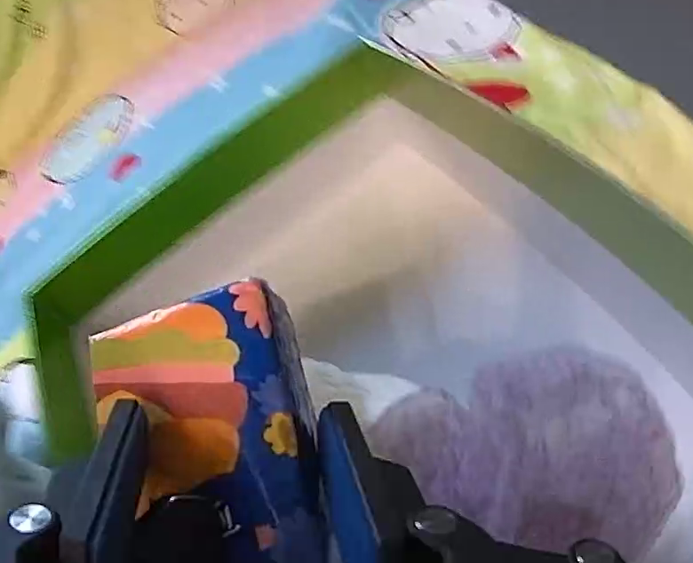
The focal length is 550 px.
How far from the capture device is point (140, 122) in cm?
39.8

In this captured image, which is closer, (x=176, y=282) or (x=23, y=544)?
(x=23, y=544)

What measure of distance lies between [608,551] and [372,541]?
0.133ft

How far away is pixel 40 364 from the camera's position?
191mm

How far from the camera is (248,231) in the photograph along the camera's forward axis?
0.859ft

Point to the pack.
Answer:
(218, 366)

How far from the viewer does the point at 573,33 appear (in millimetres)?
302

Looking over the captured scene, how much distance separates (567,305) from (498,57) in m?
0.173

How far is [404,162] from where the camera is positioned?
275mm

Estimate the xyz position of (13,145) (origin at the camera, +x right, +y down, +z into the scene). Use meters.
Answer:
(-0.335, -0.143, 0.472)

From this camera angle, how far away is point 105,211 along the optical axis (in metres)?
0.353

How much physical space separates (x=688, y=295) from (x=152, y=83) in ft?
1.408

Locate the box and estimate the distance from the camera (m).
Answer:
(591, 179), 0.155 m

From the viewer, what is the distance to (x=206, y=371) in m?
0.119

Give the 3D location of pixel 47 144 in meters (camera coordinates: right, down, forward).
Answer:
(-0.281, -0.134, 0.454)

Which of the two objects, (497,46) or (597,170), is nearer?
(597,170)

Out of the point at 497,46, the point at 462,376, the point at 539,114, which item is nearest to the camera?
the point at 462,376

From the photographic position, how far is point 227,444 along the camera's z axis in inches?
4.41
